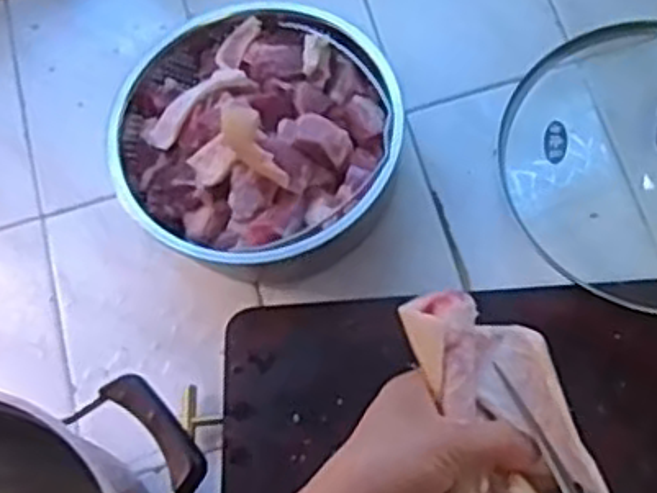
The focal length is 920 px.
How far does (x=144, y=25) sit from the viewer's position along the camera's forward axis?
32.19 inches

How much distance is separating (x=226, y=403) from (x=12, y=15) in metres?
0.402

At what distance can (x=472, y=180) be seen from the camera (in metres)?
0.706

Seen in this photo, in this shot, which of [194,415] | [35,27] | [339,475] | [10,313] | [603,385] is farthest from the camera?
[35,27]

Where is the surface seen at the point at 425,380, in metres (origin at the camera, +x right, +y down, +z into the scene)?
(0.048, 0.066, 0.451)

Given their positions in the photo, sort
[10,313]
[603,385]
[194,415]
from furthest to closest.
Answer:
1. [10,313]
2. [194,415]
3. [603,385]

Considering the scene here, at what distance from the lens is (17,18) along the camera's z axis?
2.742 feet

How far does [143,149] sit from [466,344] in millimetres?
372

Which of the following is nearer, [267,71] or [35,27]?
[267,71]

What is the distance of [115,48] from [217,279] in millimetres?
234

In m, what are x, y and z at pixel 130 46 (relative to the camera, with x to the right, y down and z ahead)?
(-0.162, -0.166, 0.814)

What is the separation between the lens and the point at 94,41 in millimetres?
820

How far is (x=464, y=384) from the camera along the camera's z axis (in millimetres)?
441

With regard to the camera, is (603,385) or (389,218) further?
(389,218)

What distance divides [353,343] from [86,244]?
233mm

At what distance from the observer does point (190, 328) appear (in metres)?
0.709

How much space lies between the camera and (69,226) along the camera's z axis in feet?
2.492

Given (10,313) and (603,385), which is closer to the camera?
(603,385)

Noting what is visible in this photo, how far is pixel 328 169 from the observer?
0.693m

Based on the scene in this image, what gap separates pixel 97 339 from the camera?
71.9 centimetres

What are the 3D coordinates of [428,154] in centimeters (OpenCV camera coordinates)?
(7.8, -7.1, 71.7)

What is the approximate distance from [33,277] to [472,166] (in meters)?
0.348

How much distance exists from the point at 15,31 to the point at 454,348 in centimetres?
55.0
